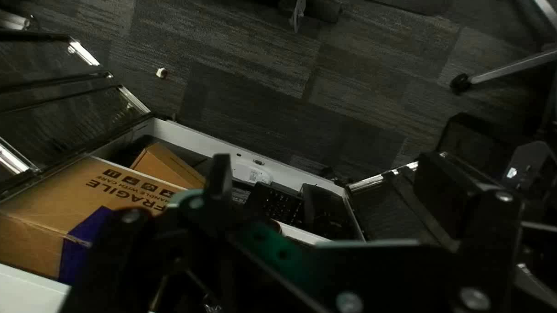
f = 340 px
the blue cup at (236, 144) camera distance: Not in the image
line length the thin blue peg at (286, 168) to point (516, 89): Not in this picture
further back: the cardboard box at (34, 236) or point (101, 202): Point (101, 202)
